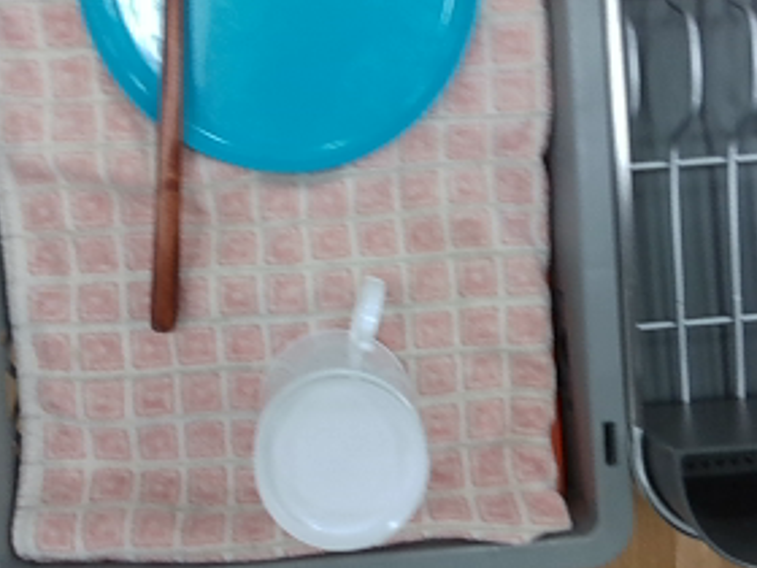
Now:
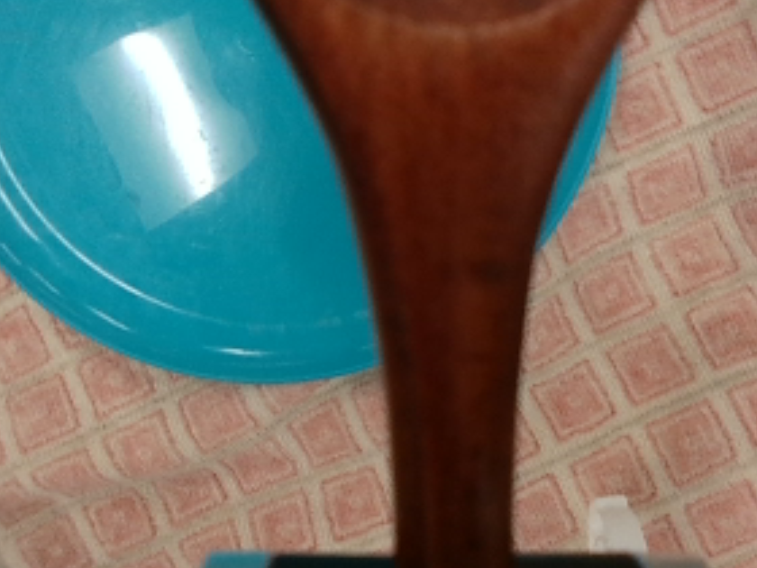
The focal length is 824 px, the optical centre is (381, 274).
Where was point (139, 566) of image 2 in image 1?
[91, 239]
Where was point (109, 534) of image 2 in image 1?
[80, 214]
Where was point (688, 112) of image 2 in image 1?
[488, 106]
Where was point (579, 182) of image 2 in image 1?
[422, 118]
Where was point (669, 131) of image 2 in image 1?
[476, 111]
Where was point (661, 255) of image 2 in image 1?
[450, 178]
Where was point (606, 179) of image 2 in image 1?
[437, 124]
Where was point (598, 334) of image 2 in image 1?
[403, 208]
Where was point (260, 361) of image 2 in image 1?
[216, 143]
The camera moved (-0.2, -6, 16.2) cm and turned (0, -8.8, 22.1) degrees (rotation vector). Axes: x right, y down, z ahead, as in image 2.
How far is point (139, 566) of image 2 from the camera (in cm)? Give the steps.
Same point in image 1: (91, 239)
Lens distortion: small
Corrected for the turn = (91, 239) rotated by (0, 8.8, -22.1) degrees = (232, 324)
Disparity in y = 324 - 566 = -242 px
Pixels from centre = 324 - 274 = 50 px
Depth = (focal length * move down - pixels from centre * move ahead) / disparity = (824 * (-6) - 50 * 16.2) / (-242) = (-4944 - 810) / (-242) = -5754 / (-242) = 23.8 cm
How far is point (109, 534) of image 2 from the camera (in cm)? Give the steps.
Same point in image 1: (80, 214)
Lens distortion: small
Corrected for the turn = (80, 214) rotated by (0, 8.8, -22.1) degrees = (214, 306)
Disparity in y = 306 - 534 = -228 px
Pixels from centre = 306 - 274 = 32 px
Depth = (focal length * move down - pixels from centre * move ahead) / disparity = (824 * (-6) - 32 * 16.2) / (-228) = (-4944 - 518.4) / (-228) = -5462.4 / (-228) = 24.0 cm
